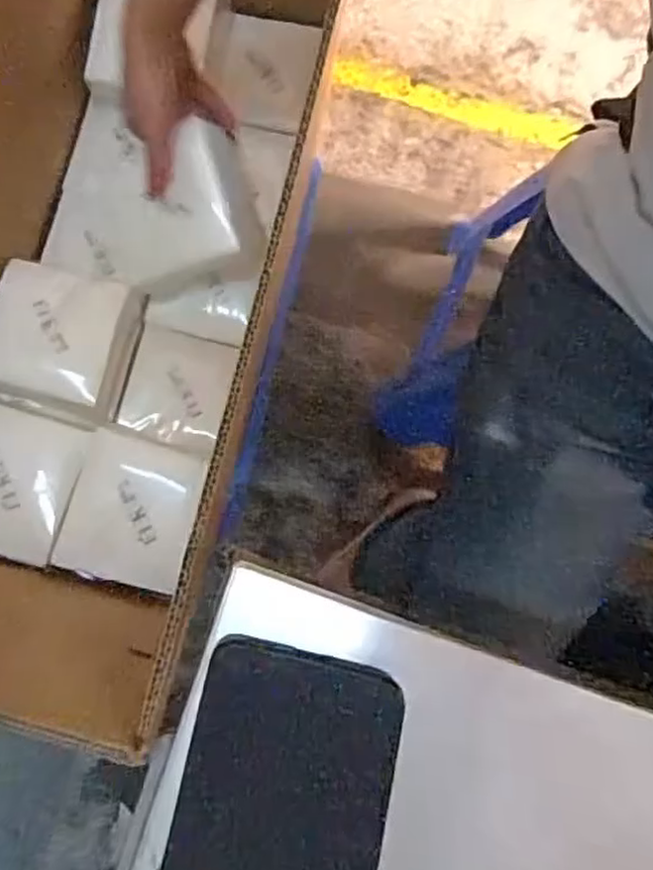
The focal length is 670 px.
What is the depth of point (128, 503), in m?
0.55
